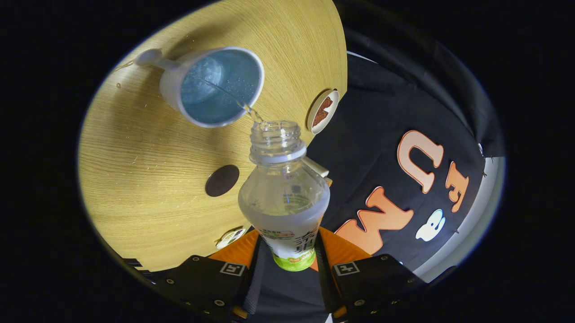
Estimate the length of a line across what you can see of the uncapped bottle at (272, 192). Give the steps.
Actual size ≈ 5.6 cm
Edges: (241, 186), (328, 204)
Size in pixels = √((328 − 241)² + (204 − 186)²) = 89 px
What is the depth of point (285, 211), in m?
0.077
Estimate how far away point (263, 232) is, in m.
0.092
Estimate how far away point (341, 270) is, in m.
0.063
